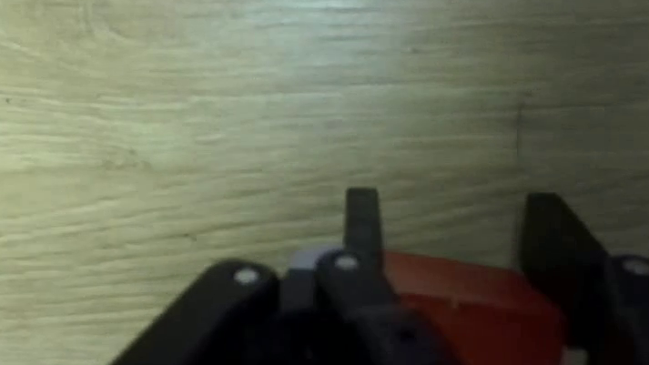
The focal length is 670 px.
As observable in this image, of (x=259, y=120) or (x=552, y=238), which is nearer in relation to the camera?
(x=552, y=238)

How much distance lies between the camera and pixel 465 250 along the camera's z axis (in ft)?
0.625

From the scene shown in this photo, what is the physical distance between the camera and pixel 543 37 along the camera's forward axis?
0.182 m

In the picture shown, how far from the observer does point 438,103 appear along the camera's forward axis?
18.6 cm

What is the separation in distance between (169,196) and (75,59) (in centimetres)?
4.7

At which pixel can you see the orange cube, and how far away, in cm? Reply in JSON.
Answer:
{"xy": [491, 317], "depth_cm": 14.7}

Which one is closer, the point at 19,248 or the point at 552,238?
the point at 552,238

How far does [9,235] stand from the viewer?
19.7 cm

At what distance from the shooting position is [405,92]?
18.6 centimetres

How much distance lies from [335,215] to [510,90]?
6.0 centimetres

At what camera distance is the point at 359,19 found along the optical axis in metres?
0.184

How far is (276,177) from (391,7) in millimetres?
57

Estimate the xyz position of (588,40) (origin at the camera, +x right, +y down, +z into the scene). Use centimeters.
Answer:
(7.2, -3.9, 18.2)

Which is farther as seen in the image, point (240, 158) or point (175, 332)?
point (240, 158)

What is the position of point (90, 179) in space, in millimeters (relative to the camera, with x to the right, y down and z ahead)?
(-68, -1, 193)

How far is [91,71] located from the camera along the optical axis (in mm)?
189

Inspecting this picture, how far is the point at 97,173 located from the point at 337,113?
0.071 metres

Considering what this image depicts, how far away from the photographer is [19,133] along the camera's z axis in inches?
7.58
